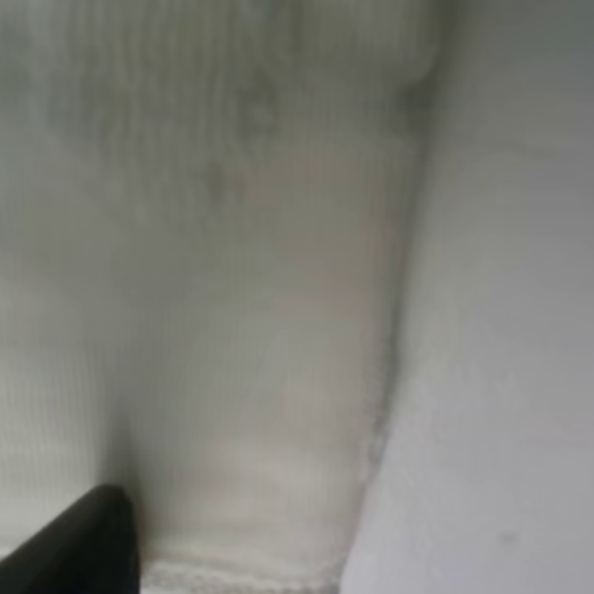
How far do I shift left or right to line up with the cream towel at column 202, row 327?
0.026 m left

